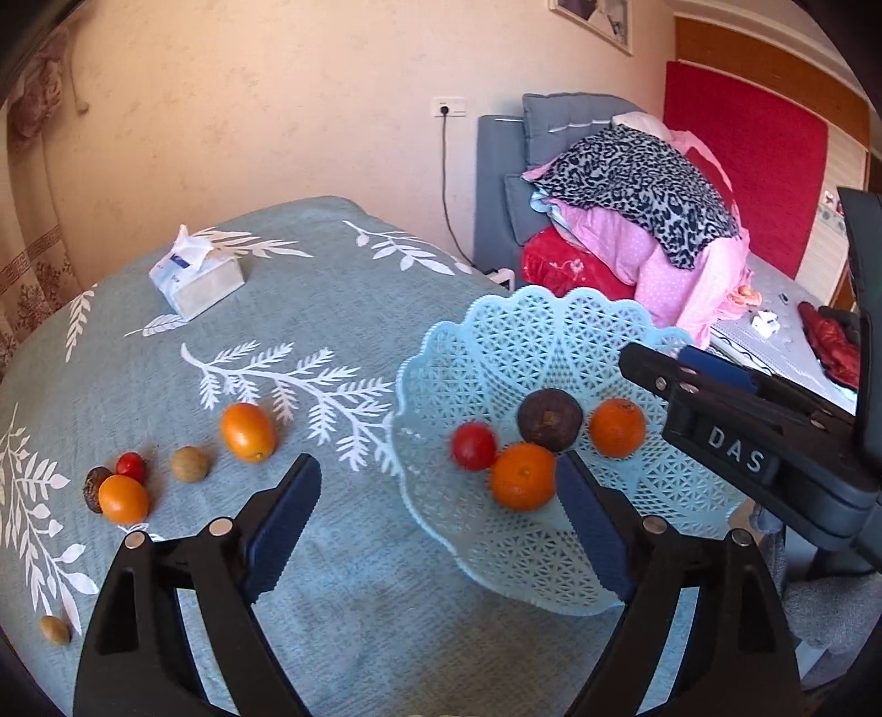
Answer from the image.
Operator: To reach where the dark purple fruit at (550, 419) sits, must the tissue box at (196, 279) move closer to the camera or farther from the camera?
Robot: Closer
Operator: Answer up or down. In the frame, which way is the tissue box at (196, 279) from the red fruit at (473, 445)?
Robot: Up
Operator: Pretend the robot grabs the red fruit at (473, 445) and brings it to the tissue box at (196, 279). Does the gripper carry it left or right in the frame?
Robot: Left
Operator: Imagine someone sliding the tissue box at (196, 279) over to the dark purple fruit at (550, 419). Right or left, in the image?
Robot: Right
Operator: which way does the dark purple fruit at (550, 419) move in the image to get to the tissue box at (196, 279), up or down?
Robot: Up
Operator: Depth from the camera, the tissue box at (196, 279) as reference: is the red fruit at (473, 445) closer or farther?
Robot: Closer
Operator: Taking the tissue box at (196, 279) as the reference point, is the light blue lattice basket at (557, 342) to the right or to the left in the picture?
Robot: Right
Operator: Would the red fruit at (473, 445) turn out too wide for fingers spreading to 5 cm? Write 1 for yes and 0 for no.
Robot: 0
